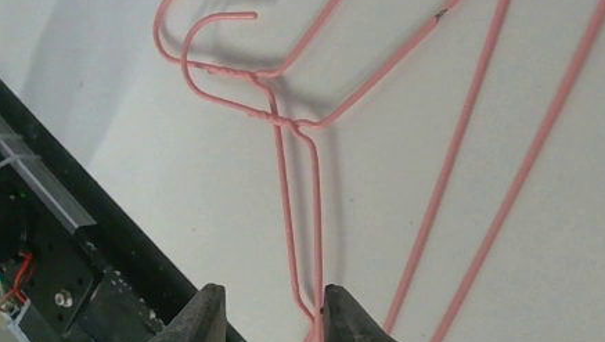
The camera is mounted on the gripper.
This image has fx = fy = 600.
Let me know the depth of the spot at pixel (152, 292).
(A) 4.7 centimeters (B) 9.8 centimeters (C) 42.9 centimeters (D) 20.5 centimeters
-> (C)
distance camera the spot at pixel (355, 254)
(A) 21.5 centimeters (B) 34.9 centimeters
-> (B)
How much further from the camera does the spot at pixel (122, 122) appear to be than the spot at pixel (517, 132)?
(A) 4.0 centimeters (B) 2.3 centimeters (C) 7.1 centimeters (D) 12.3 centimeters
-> (D)
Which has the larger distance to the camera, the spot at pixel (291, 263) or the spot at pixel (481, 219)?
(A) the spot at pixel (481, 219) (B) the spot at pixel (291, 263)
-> (B)
